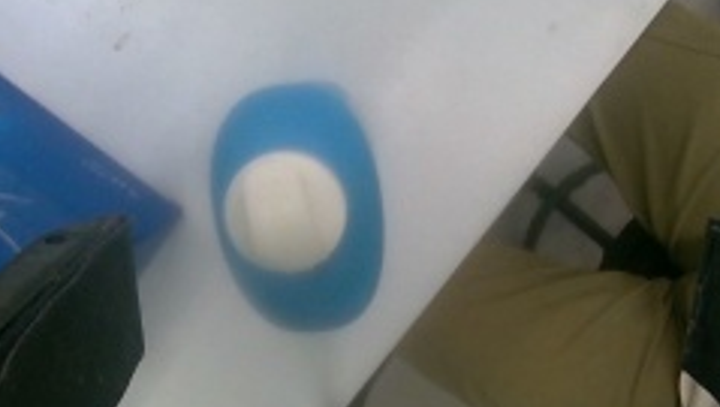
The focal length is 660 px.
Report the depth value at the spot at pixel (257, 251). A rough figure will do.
17 cm.

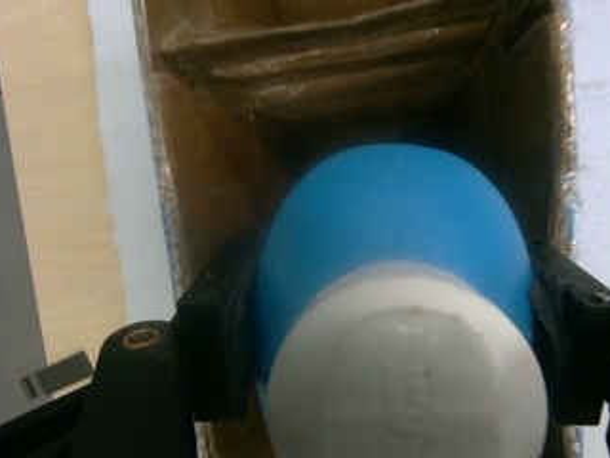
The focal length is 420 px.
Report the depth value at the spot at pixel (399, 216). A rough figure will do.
7 cm.

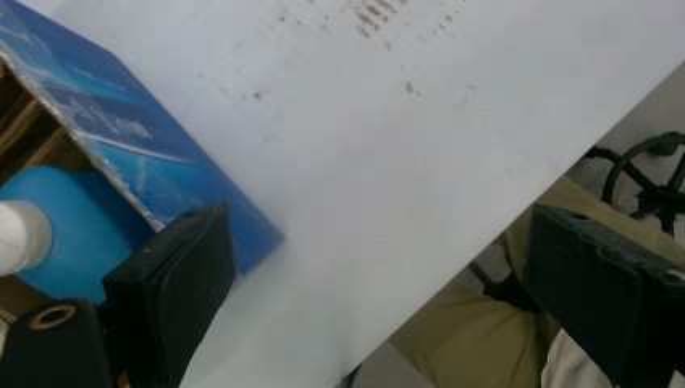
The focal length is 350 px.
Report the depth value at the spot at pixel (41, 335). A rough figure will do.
5 cm.

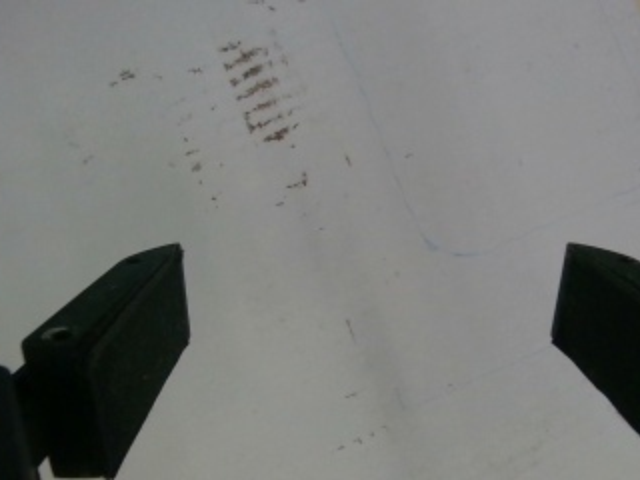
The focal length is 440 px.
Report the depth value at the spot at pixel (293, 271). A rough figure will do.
27 cm.

